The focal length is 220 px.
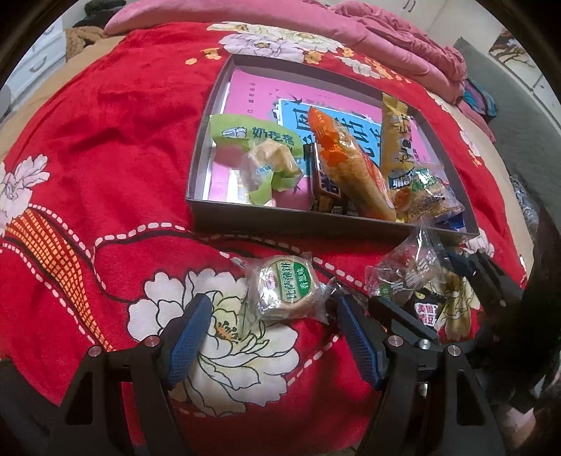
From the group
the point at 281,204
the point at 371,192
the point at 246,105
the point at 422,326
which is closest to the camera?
the point at 422,326

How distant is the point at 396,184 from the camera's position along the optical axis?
0.159 meters

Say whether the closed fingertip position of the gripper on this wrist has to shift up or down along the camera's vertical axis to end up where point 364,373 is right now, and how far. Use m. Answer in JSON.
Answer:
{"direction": "down", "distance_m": 0.020}

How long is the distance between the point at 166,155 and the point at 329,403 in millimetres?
219

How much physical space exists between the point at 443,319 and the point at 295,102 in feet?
0.918

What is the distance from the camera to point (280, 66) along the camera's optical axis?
0.695 feet

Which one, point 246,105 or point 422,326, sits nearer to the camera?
point 422,326

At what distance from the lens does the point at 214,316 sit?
0.381 ft

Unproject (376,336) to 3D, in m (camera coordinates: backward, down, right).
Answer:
(-0.077, 0.040, 0.042)

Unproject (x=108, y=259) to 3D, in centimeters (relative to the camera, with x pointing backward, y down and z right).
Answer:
(-9.7, 1.1, -9.6)

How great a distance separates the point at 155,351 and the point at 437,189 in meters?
0.235

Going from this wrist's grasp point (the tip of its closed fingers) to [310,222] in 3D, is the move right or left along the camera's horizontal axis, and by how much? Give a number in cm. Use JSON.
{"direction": "right", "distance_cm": 2.1}

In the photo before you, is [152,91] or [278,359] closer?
[278,359]

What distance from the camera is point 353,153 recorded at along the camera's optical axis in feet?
0.342

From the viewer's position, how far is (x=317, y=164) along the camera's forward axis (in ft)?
0.516

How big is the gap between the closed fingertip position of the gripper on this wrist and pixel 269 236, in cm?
4.0

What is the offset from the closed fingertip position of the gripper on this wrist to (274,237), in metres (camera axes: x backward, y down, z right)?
(-0.013, -0.036, -0.001)

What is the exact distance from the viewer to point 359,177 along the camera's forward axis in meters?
0.112

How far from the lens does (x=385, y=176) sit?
167 mm

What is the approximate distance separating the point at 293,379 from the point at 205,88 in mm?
274

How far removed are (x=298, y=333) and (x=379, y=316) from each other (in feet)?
0.174

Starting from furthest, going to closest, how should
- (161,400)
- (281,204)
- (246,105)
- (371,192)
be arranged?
(246,105) → (281,204) → (371,192) → (161,400)

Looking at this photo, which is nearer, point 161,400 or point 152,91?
point 161,400

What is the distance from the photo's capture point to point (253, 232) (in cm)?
14.1

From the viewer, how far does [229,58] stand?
18.4 cm

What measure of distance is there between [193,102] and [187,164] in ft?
0.272

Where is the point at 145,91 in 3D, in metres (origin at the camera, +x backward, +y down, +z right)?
(-0.163, -0.164, -0.144)
